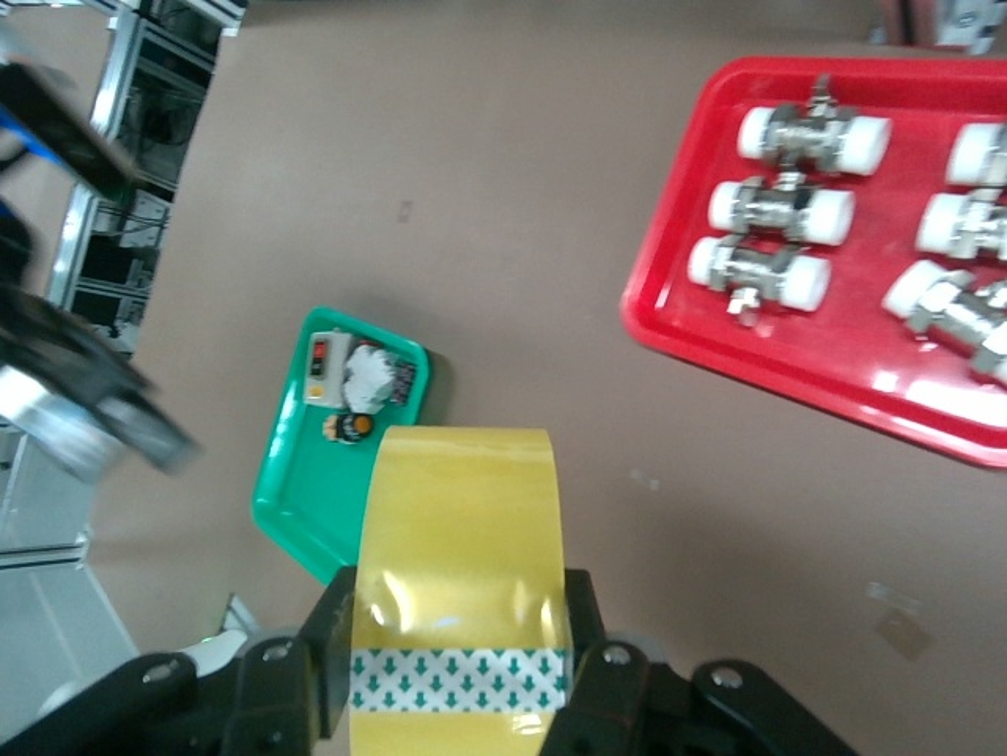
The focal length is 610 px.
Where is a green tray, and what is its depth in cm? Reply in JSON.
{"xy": [309, 500], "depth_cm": 86.2}
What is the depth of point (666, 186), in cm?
56.3
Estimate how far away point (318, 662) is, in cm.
12.0
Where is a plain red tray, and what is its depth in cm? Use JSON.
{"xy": [847, 361], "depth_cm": 47.9}
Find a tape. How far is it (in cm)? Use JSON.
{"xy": [460, 665], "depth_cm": 15.9}
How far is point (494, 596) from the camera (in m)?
0.164
